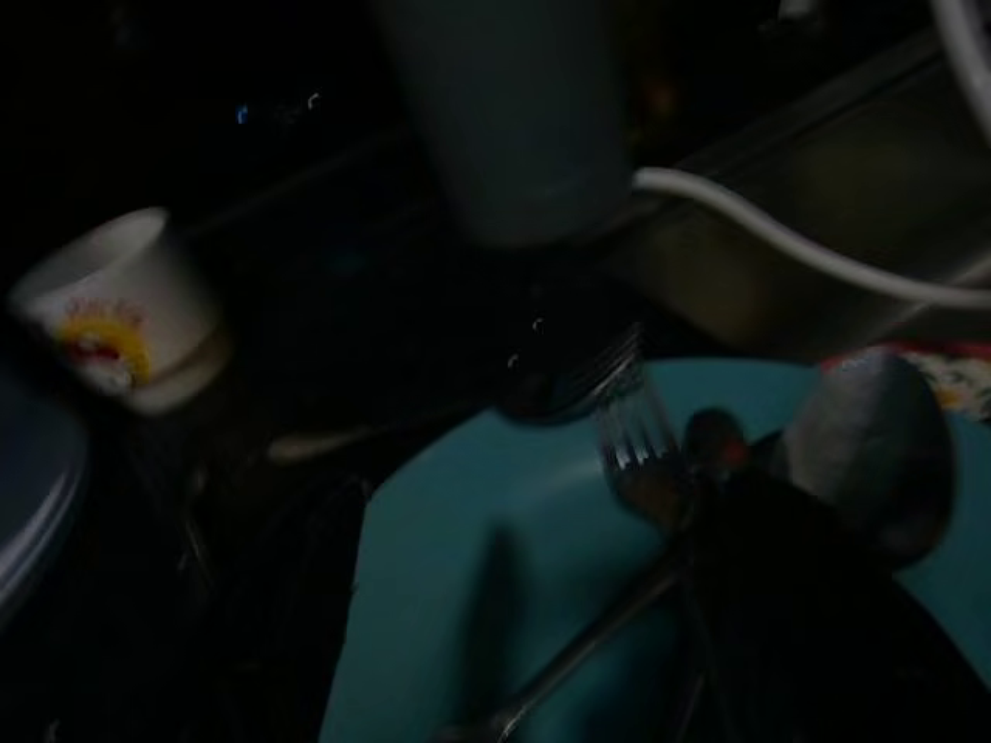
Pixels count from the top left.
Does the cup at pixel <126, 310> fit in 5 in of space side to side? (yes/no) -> Yes
